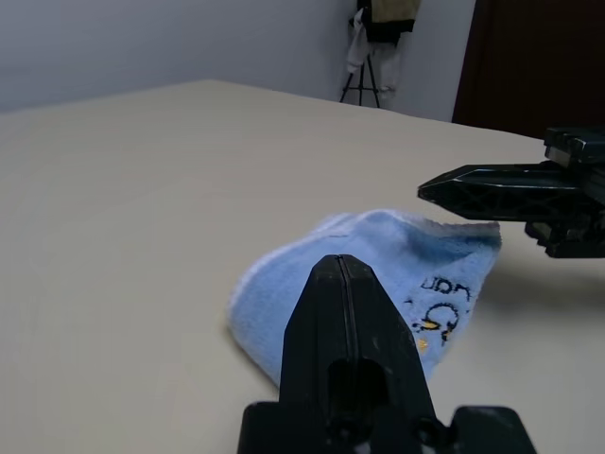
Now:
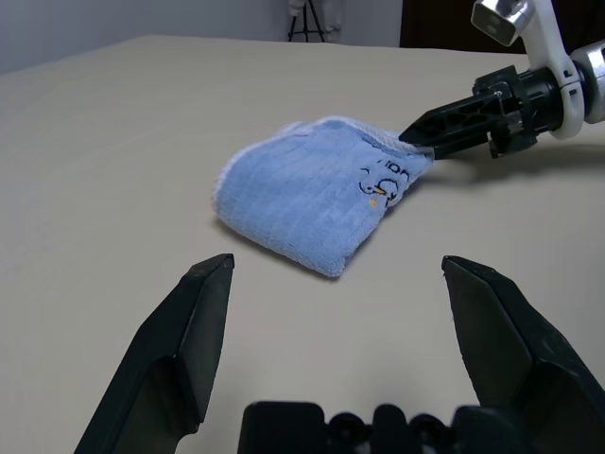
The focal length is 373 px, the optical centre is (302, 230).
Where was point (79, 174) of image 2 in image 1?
[98, 246]
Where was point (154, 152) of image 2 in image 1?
[180, 227]
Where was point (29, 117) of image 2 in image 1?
[73, 170]
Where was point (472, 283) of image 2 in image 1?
on the gripper
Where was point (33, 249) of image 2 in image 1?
[21, 343]
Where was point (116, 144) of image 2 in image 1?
[145, 212]
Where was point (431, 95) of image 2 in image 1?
hidden
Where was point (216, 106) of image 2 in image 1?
[256, 175]
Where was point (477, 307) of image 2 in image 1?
on the gripper
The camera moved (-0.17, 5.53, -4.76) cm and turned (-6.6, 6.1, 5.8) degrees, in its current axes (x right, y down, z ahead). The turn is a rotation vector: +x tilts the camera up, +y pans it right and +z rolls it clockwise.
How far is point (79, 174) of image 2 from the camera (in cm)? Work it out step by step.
Match in image 1: (98, 246)
Lens distortion: small
Without the rotation = (98, 246) rotated by (6.6, -6.1, -5.8) degrees = (44, 227)
Disparity in y = 227 - 174 = 53 px
Pixels from centre = 227 - 230 = -3 px
Depth = (focal length * move down - pixels from centre * move ahead) / disparity = (373 * 5.53 - (-3) * (-4.76)) / 53 = (2062.69 - 14.28) / 53 = 2048.41 / 53 = 38.6 cm
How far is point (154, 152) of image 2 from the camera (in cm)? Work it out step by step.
Match in image 1: (180, 227)
Lens distortion: small
Without the rotation = (180, 227) rotated by (6.6, -6.1, -5.8) degrees = (132, 198)
Disparity in y = 198 - 152 = 46 px
Pixels from centre = 198 - 230 = -32 px
Depth = (focal length * move down - pixels from centre * move ahead) / disparity = (373 * 5.53 - (-32) * (-4.76)) / 46 = (2062.69 - 152.32) / 46 = 1910.37 / 46 = 41.5 cm
